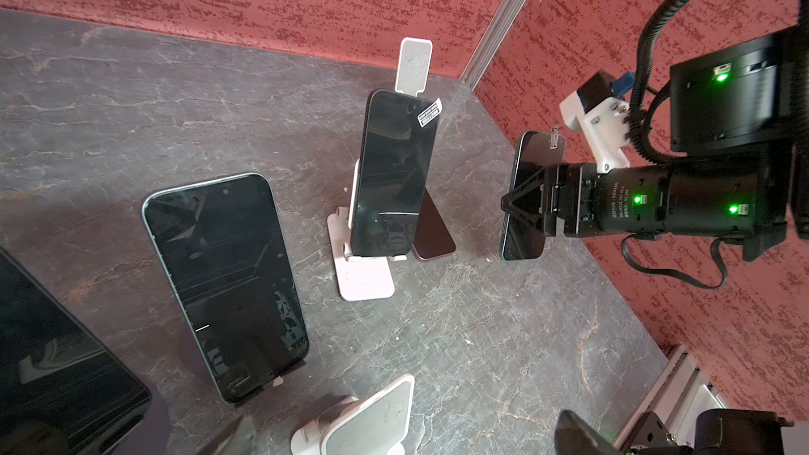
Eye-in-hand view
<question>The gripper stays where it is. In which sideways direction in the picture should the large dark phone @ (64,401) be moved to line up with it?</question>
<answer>right</answer>
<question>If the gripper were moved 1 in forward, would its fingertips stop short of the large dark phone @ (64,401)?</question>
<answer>Yes.</answer>
